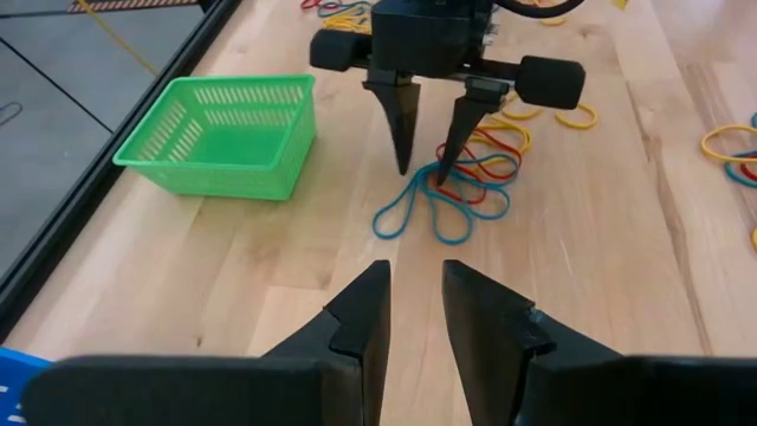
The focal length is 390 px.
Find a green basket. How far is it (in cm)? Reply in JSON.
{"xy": [219, 141], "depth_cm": 39.1}
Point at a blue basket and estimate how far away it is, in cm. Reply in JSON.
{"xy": [21, 366], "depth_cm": 22.7}
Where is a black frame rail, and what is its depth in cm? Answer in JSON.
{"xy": [27, 273], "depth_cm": 31.3}
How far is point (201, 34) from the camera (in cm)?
50.5
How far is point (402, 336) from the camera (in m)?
0.25
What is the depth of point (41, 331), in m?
0.30
